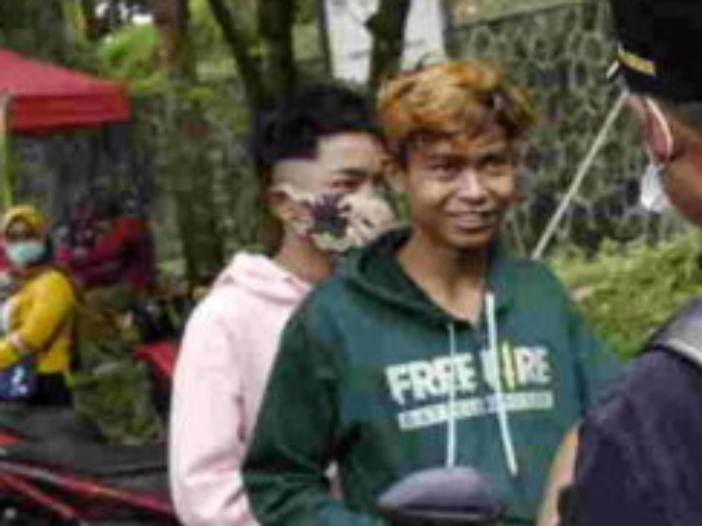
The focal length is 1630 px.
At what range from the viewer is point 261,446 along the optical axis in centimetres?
295

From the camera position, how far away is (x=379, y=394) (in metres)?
2.93

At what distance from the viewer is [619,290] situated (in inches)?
364

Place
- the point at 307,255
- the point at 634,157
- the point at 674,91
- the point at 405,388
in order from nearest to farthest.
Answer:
the point at 674,91, the point at 405,388, the point at 307,255, the point at 634,157

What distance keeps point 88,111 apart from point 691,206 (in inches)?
392

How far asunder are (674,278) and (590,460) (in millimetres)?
7677

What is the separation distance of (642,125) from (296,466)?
4.64 ft

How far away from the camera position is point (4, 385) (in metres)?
7.69

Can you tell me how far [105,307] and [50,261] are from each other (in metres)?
3.45

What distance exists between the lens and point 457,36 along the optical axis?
1465 centimetres

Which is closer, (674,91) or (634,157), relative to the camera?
(674,91)

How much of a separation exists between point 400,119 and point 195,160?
6267 mm

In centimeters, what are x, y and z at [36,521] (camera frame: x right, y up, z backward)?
(-112, -93, -601)

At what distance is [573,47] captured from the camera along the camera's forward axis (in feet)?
44.2

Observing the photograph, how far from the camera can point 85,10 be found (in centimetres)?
2618

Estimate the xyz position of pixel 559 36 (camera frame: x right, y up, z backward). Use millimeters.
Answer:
(1733, 1892, -13605)

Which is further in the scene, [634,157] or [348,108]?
[634,157]

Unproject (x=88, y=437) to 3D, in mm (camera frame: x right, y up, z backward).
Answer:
(-953, -643, -6141)

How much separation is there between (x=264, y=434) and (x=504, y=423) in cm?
43

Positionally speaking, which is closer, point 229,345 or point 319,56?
point 229,345

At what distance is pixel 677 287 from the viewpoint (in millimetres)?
8844

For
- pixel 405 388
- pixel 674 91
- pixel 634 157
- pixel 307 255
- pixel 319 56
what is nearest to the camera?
pixel 674 91

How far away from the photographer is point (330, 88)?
361 centimetres
